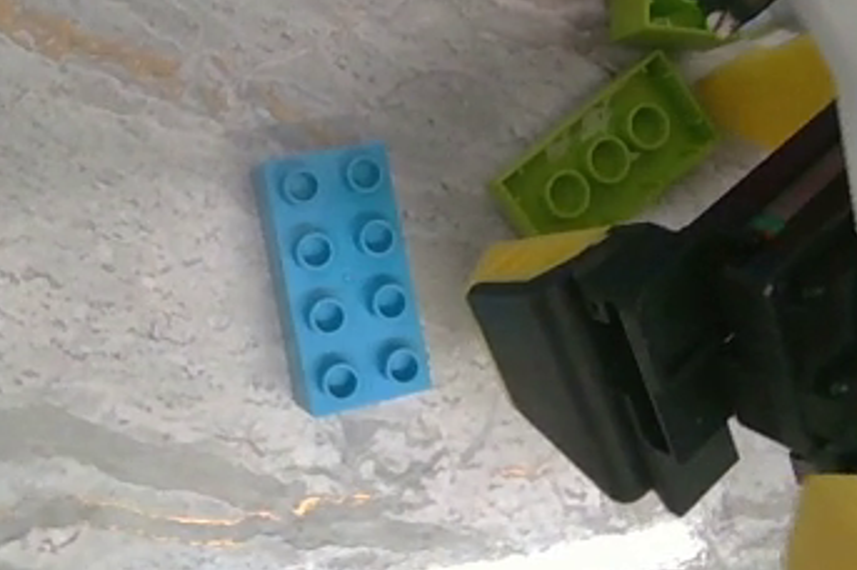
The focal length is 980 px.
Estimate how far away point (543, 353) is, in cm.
20.3
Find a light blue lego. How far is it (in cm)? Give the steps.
Position in the image: (343, 278)
Edge pixels: (319, 152), (367, 405)
Span in the image = sqrt((367 - 319)^2 + (405 - 152)^2) = 258 px
Real span ≈ 6.3 cm
Distance = focal length * real span / span in the image = 980 * 6.3 / 258 = 23.9 cm
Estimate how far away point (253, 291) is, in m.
0.256
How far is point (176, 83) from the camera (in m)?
0.256
